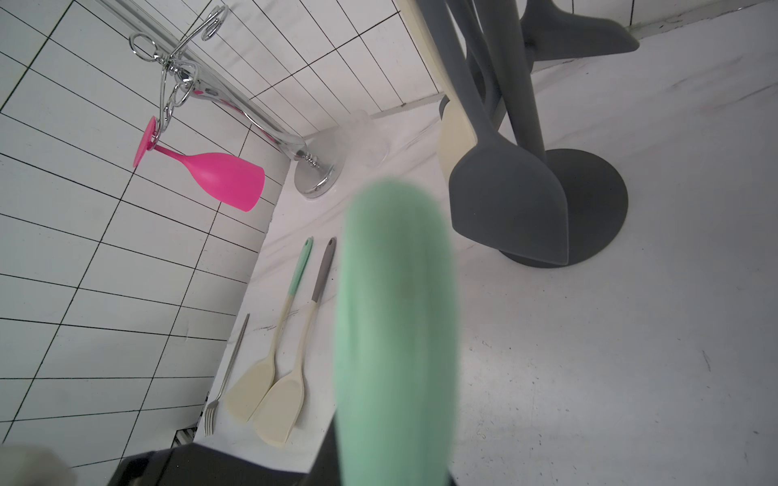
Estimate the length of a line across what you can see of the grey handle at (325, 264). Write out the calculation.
True span ~ 11.6 cm
Edge pixels: (315, 301), (333, 237)
Span in the image = sqrt((333 - 315)**2 + (301 - 237)**2) = 66 px
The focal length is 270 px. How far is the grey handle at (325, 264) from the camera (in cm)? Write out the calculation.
Depth = focal length * true span / span in the image = 270 * 11.6 / 66 = 47.5 cm
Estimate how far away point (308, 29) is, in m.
0.473
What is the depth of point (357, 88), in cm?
56.3
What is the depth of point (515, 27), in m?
0.156
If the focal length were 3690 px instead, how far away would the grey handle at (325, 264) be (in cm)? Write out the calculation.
Depth = focal length * true span / span in the image = 3690 * 11.6 / 66 = 648.5 cm
